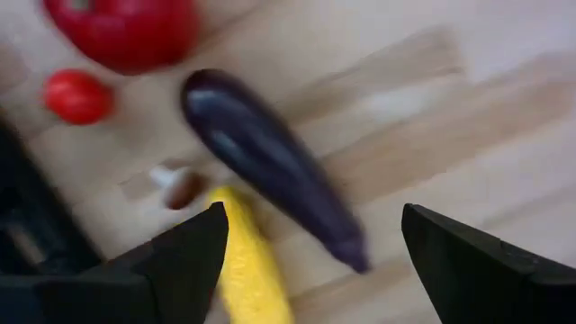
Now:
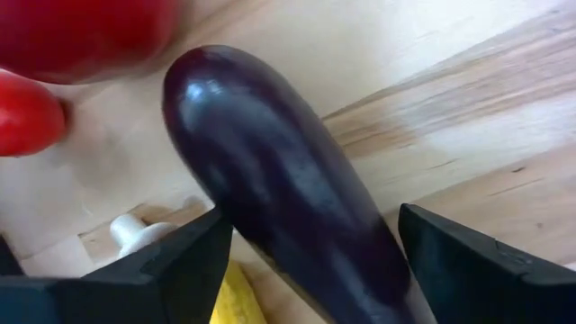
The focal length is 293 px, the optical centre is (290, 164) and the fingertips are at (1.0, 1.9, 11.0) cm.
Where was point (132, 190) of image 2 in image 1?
[162, 148]
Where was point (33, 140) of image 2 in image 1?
[91, 115]
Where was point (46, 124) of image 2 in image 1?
[98, 104]
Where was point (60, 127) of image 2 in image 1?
[108, 106]
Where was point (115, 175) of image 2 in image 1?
[149, 139]
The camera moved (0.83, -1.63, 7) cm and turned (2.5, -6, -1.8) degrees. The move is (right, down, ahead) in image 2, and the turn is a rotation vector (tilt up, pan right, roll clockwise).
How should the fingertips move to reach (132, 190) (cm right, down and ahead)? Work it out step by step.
In image 1: (162, 148)
Lens distortion: small
Without the rotation = (162, 148) rotated by (-2.5, 6, 1.8) degrees = (198, 158)
Disparity in x = 198 − 132 = 66 px
Pixels from centre = 198 − 290 = -92 px
Depth = (focal length × move right − pixels from centre × move ahead) ÷ disparity = (293 × 0.83 − (-92) × 7) ÷ 66 = (243.19 − (-644)) ÷ 66 = 887.19 ÷ 66 = 13.4 cm
Right of the camera = (x − centre x) × depth ÷ focal length = (132 − 290) × 13.4 ÷ 293 = -7.2 cm
Down from the camera = (y − centre y) × depth ÷ focal length = (190 − 164) × 13.4 ÷ 293 = 1.2 cm
Offset = (right, down, depth) − fingertips = (-7.2, 1.2, 13.4) − (1.0, 1.9, 11.0) = (-8.2, -0.7, 2.4) cm
If I closed now, would that point be between the fingertips? no
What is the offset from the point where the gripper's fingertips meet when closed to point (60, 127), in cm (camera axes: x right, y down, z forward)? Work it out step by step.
In image 1: (108, 106)
Lens distortion: small
Without the rotation = (108, 106) rotated by (-2.5, 6, 1.8) degrees = (151, 117)
Disparity in x = 151 − 60 = 91 px
Pixels from centre = 151 − 290 = -139 px
Depth = (focal length × move right − pixels from centre × move ahead) ÷ disparity = (293 × 0.83 − (-139) × 7) ÷ 91 = (243.19 − (-973)) ÷ 91 = 1216.19 ÷ 91 = 13.4 cm
Right of the camera ≈ -10.7 cm
Down from the camera ≈ -1.7 cm
Offset = (right, down, depth) − fingertips = (-10.7, -1.7, 13.4) − (1.0, 1.9, 11.0) = (-11.7, -3.6, 2.4) cm
If I closed now, would that point be between the fingertips? no
